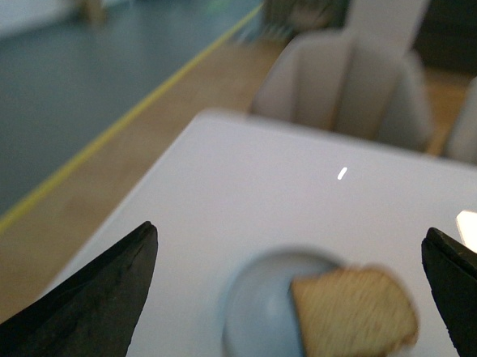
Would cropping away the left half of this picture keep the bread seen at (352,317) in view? Yes
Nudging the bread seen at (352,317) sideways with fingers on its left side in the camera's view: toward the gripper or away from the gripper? Away from the gripper
